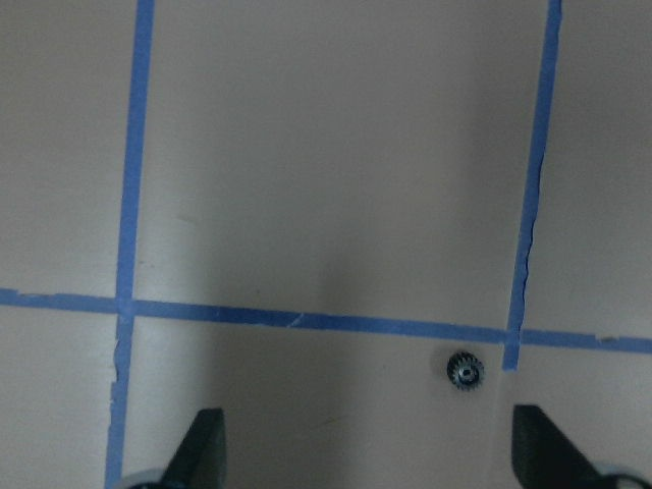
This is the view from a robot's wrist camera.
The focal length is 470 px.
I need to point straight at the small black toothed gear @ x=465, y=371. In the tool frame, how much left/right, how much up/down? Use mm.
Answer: 74 mm right, then 38 mm down
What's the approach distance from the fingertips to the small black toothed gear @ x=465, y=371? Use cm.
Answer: 13.9 cm
